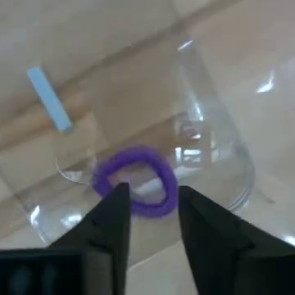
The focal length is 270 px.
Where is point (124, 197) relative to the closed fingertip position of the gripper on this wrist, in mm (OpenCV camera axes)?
(-12, -3, -20)

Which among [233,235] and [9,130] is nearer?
[233,235]

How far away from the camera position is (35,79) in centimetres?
16.0

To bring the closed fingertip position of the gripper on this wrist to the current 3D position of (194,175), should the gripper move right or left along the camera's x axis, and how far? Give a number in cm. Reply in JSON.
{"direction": "right", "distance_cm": 2.7}

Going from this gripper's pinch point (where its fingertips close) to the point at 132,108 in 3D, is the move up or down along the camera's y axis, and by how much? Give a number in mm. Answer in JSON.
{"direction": "up", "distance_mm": 45}

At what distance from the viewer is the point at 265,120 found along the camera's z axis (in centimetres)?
17.8

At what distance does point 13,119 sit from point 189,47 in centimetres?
11.9

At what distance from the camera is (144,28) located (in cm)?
16.2

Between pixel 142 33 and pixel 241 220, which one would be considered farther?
pixel 142 33

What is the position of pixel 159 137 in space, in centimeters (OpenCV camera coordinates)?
(0.7, -0.6, 17.3)

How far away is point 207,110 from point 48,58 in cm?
10.4

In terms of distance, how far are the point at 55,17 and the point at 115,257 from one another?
0.147m

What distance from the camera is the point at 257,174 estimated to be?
18.3 cm

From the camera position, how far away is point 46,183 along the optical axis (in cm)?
17.0

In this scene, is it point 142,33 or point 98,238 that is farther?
point 142,33

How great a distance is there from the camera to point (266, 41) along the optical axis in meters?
0.170

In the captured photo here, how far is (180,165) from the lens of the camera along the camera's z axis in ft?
0.580

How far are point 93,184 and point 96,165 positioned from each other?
13mm

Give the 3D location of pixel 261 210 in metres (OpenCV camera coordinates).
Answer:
(0.079, 0.043, 0.187)

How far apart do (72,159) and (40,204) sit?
0.038m

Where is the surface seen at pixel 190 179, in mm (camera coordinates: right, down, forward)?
(28, 21, 179)

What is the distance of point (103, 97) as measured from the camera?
16.6 centimetres

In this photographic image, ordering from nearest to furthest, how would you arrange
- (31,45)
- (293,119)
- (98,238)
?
(98,238) → (31,45) → (293,119)

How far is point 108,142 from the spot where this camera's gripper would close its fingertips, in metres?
0.071

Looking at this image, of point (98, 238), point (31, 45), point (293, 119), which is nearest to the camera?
point (98, 238)

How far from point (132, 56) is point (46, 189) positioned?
0.102 m

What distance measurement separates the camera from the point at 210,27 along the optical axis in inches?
6.52
